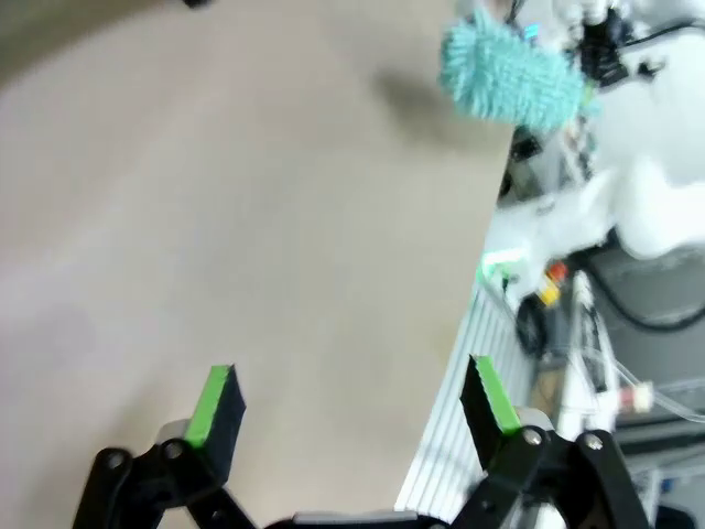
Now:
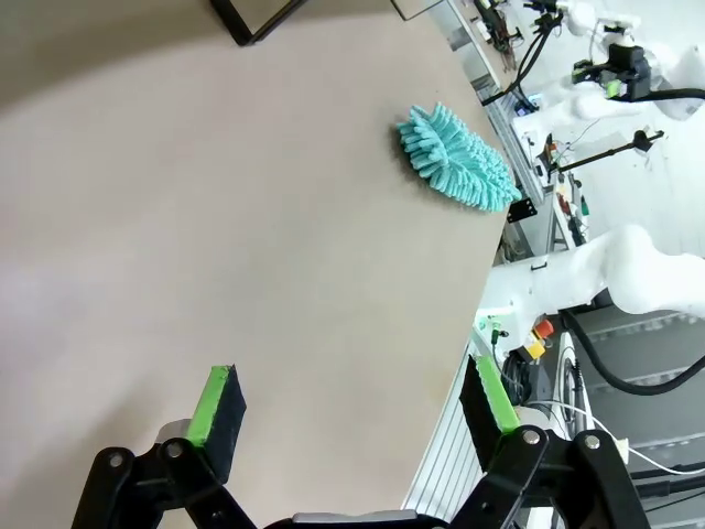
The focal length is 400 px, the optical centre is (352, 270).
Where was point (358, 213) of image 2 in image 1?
[338, 167]
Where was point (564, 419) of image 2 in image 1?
[582, 368]
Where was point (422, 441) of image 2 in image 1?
[427, 402]
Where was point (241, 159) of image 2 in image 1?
[202, 126]
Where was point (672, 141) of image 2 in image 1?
[675, 72]
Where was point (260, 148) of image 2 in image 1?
[222, 112]
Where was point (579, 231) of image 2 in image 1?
[587, 167]
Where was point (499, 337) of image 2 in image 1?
[509, 285]
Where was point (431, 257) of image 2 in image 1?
[425, 206]
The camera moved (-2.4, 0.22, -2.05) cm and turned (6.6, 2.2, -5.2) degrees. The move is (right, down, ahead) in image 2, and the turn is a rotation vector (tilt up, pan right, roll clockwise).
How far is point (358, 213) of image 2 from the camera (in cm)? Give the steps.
Match in image 1: (338, 167)
Lens distortion: small
Corrected for the turn = (338, 167) rotated by (-6.6, -2.2, 5.2) degrees = (330, 213)
Parallax in x = 330 - 358 = -28 px
Pixels from centre = 330 - 352 = -22 px
Depth = (focal length * move right - pixels from centre * move ahead) / parallax = (400 * (-2.4) - (-22) * (-2.05)) / (-28) = (-960 - 45.1) / (-28) = -1005.1 / (-28) = 35.9 cm
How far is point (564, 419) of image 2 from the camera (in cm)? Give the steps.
Match in image 1: (582, 368)
Lens distortion: too large to triangulate
Estimated depth ~ 88.5 cm
